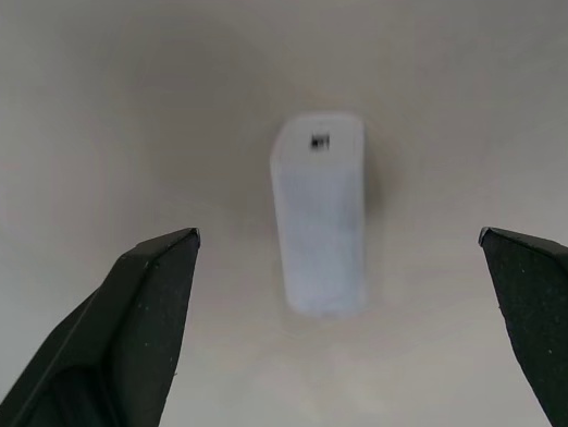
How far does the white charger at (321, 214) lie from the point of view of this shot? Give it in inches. about 4.7 inches
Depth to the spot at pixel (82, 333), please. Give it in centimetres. about 6.4 centimetres
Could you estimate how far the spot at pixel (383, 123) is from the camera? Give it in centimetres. about 12.3 centimetres
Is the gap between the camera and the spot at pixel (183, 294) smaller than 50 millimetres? no
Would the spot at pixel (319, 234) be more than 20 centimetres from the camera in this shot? no
